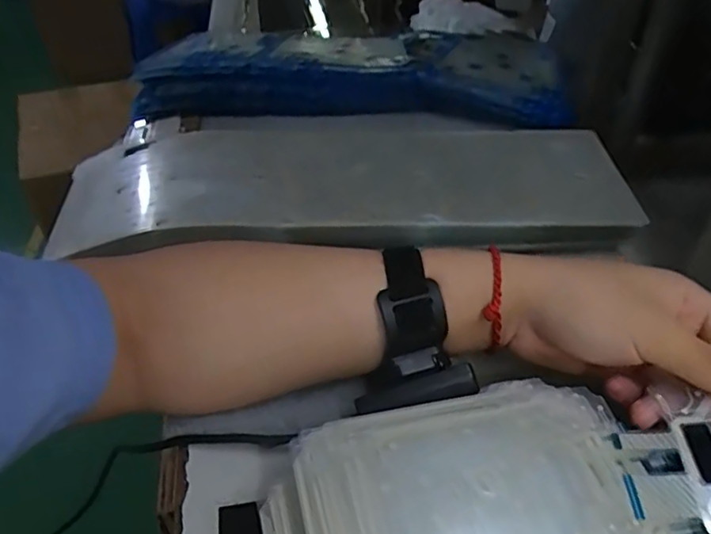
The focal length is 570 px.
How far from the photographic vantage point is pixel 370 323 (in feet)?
1.075

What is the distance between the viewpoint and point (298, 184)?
448mm

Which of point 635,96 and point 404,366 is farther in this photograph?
point 635,96

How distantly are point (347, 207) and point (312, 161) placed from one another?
0.150ft

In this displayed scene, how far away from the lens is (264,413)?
34.5 centimetres

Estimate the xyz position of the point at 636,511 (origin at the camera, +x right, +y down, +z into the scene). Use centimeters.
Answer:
(12.6, 11.0, 25.8)

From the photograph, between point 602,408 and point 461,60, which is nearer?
point 602,408

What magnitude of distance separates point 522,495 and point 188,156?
0.342 metres

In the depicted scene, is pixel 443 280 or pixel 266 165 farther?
pixel 266 165

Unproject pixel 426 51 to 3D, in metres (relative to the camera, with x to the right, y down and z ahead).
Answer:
(0.081, -0.247, 0.658)

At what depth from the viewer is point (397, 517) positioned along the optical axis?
25.3cm

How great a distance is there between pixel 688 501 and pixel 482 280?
5.52 inches

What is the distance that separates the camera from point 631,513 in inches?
10.11

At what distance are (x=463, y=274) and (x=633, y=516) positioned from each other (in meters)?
0.142

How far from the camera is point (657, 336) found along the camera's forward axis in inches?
11.17

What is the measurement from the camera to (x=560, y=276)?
0.313 metres

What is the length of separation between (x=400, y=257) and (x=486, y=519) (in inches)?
5.81

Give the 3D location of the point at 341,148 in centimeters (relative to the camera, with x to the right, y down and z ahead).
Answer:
(-1.1, -9.5, 46.3)

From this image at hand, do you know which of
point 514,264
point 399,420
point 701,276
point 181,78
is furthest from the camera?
point 181,78

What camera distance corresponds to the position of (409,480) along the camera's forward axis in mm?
265

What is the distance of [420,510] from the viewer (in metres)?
0.256

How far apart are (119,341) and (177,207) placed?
13.9 cm

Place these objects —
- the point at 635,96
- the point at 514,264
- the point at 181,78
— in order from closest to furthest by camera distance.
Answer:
the point at 514,264, the point at 635,96, the point at 181,78
